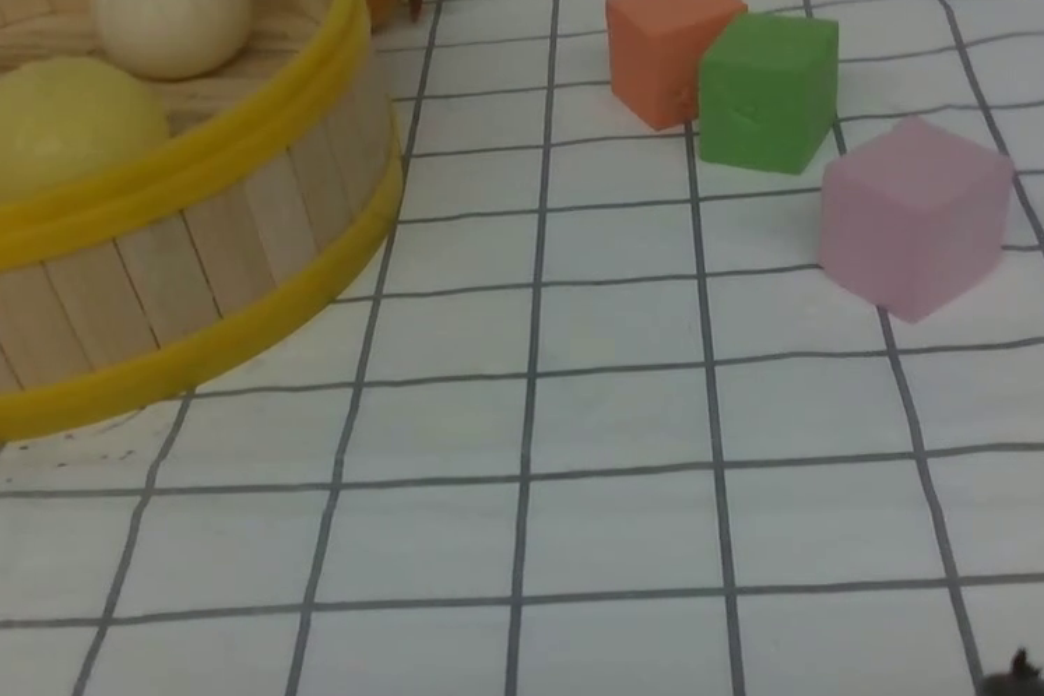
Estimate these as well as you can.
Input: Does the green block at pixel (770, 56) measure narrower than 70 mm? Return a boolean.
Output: True
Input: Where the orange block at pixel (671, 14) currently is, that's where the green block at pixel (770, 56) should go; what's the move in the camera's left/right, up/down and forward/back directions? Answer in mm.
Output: Left: 27 mm; up: 23 mm; forward: 29 mm.
